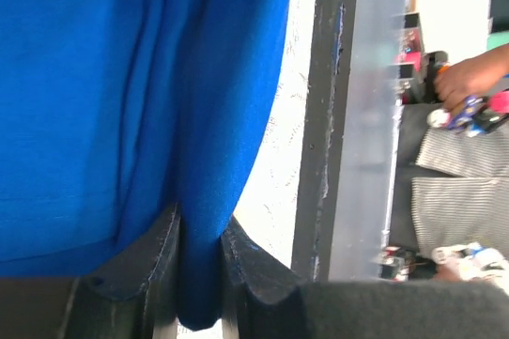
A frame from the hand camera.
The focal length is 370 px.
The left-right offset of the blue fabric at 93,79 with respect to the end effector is 3.9 cm to the left.
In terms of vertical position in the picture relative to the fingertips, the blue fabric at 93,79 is further up.
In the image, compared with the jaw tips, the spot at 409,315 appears lower.
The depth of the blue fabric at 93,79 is 13.6 cm.
